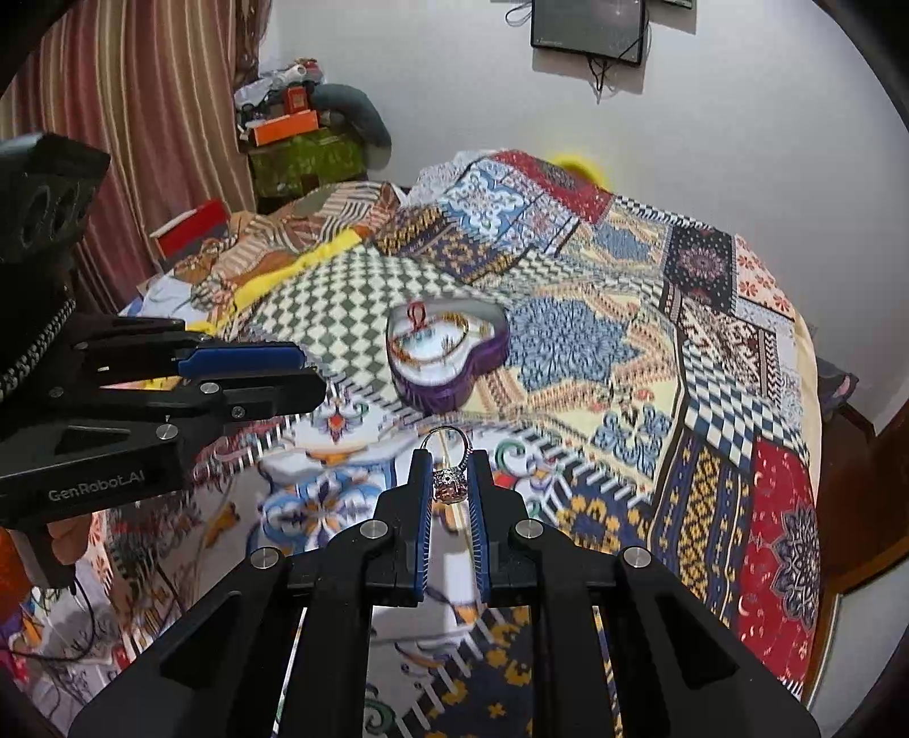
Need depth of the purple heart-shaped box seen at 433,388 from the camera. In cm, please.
approximately 24.2 centimeters
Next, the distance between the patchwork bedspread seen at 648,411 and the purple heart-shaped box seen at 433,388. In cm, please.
approximately 15.1 centimeters
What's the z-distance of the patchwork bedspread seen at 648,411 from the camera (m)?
approximately 0.211 meters
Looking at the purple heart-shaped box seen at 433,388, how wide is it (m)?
approximately 0.093 meters
